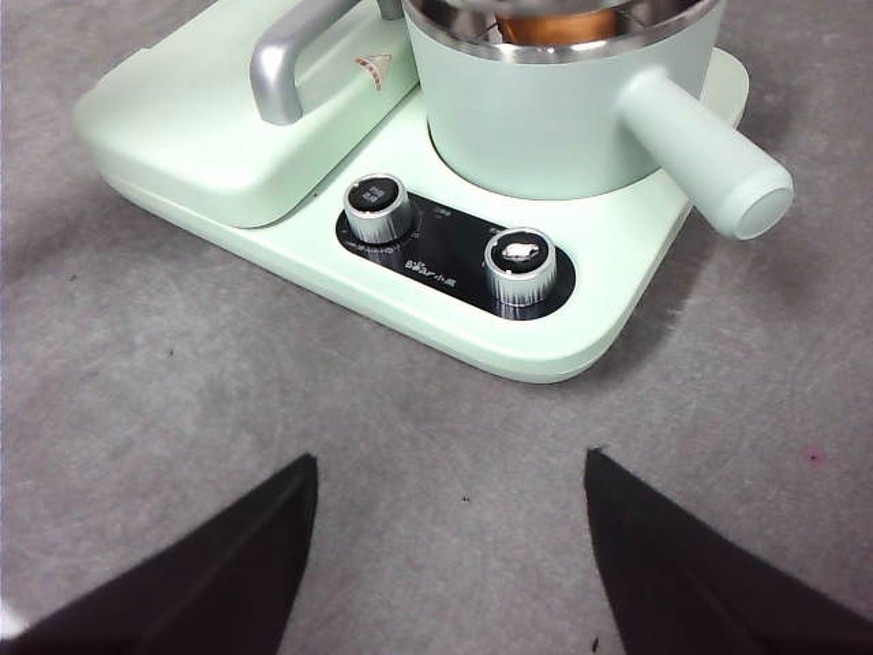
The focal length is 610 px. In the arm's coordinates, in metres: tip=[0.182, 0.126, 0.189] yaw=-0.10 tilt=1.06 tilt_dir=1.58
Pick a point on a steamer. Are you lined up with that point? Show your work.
Steamer: pixel (559, 116)
Going straight down, the gripper lands at: (522, 654)
Gap right in the picture ≈ 0.040 m
Gap up in the picture ≈ 0.195 m
Picture right, in the arm's axes = (cos(yaw), sin(yaw)) = (cos(-0.10), sin(-0.10)) = (0.995, -0.100)
Picture up, in the arm's axes = (-sin(yaw), cos(yaw)) = (0.100, 0.995)
Move = gap right × picture right + gap up × picture up = 0.040 × (0.995, -0.100) + 0.195 × (0.100, 0.995) = (0.059, 0.190) m
Target = tip + move = (0.182, 0.126) + (0.059, 0.190) = (0.241, 0.316) m
Length of the move = √(0.059² + 0.190²) = 0.199 m
Lined up (within 0.02 m)? 0.199 ≥ 0.02, so no
